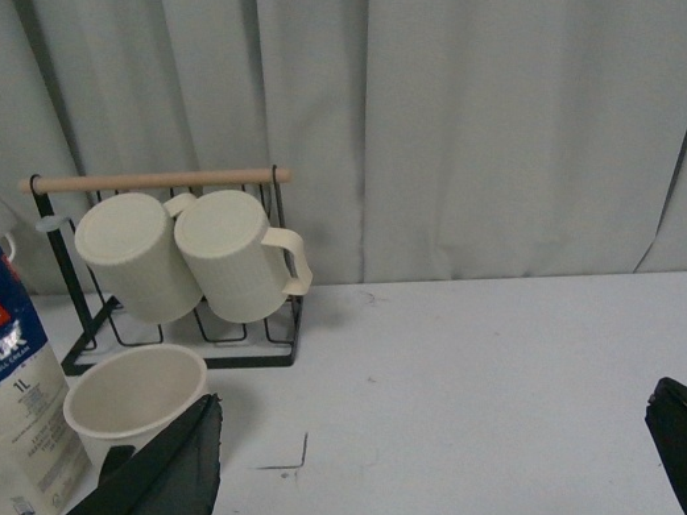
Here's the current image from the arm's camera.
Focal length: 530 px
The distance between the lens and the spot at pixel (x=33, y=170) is 54.7 cm.
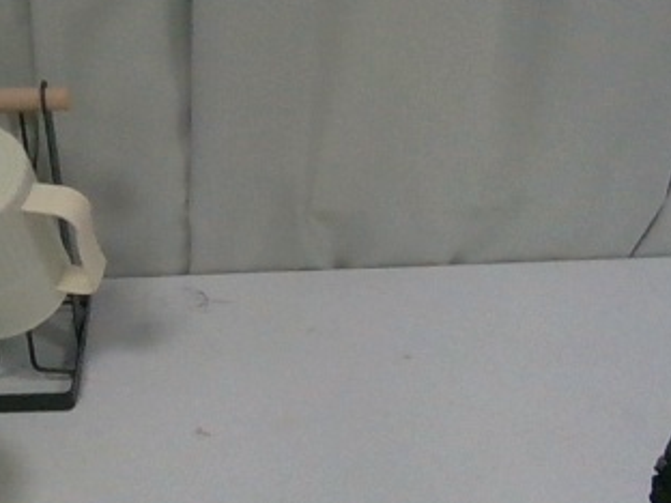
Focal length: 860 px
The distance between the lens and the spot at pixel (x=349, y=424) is 49.9 cm.
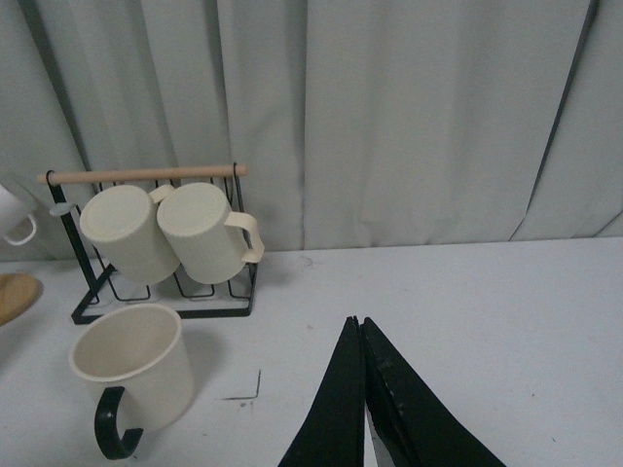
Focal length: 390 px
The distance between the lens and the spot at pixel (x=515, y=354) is 42.9 cm.
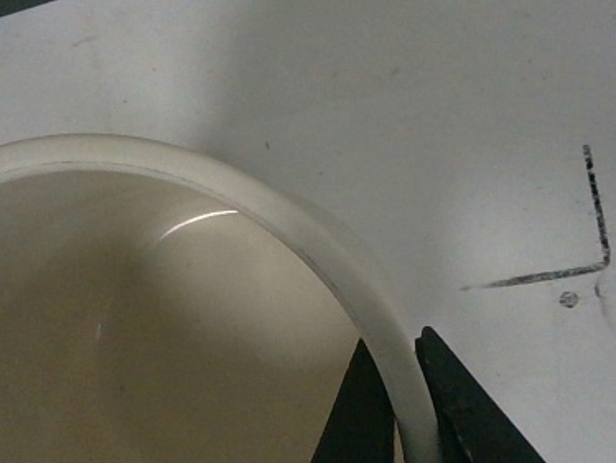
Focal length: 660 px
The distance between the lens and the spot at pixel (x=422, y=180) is 19.9 cm.
